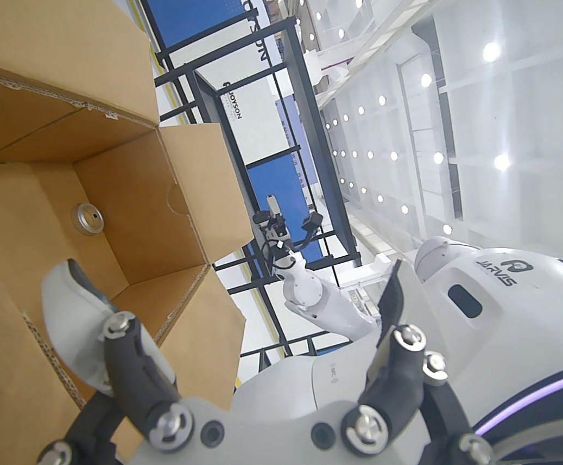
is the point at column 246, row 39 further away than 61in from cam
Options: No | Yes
No
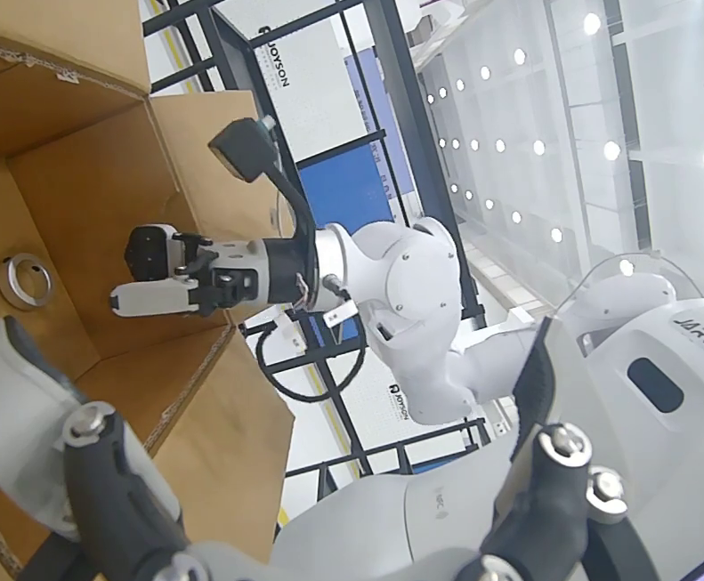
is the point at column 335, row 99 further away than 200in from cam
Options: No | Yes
No
